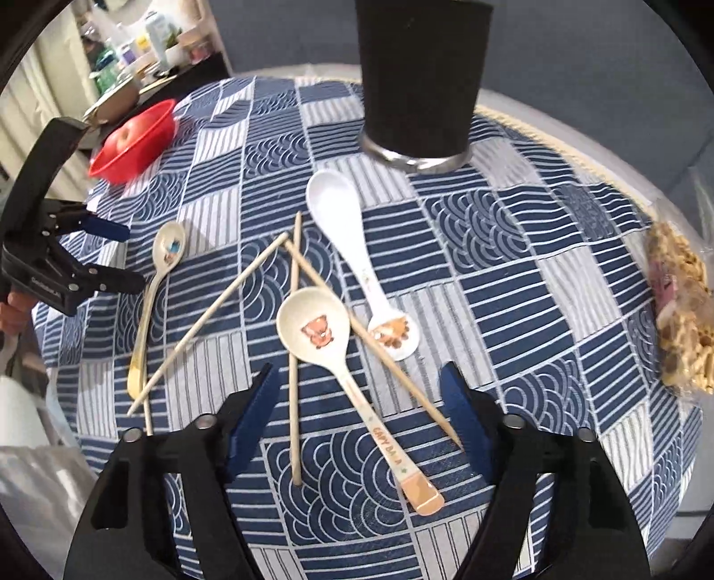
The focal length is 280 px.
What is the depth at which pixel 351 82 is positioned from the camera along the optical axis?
1.074 ft

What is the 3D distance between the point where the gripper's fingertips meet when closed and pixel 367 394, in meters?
0.03

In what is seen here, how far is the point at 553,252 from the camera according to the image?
18.3 centimetres

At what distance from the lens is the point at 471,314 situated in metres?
0.17

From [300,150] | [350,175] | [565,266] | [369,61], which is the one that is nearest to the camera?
[369,61]

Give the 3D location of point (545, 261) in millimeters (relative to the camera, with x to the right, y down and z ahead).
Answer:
(151, -28, 181)

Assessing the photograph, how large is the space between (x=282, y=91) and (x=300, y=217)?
301mm

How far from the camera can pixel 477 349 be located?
159 millimetres

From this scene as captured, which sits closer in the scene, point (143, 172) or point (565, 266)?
point (565, 266)

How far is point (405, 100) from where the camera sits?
0.562 ft

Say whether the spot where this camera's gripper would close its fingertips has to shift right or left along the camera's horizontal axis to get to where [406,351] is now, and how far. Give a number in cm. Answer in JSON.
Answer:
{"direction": "right", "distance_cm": 2.9}

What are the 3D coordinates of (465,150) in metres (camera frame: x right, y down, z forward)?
(0.106, -0.143, 0.226)

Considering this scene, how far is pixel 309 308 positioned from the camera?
165mm

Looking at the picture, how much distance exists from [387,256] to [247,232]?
117mm

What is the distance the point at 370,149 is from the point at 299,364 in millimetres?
204

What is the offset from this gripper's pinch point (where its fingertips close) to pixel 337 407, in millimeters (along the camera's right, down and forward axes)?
(-13, 29, 24)

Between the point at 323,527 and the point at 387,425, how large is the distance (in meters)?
0.08

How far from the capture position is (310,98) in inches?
12.24

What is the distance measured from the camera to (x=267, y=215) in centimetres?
21.8

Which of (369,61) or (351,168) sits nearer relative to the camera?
(369,61)

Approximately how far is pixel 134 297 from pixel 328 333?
0.20 m

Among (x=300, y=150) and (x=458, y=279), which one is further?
(x=300, y=150)

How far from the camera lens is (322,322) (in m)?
0.16

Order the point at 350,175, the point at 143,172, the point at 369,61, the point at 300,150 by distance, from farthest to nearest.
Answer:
the point at 143,172 → the point at 300,150 → the point at 350,175 → the point at 369,61

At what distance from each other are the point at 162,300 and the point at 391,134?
0.805ft

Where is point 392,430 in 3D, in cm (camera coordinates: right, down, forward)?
(2.1, 7.7, 14.5)

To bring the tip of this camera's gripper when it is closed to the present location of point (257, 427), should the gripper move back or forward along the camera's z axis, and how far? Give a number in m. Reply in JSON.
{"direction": "back", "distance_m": 0.046}
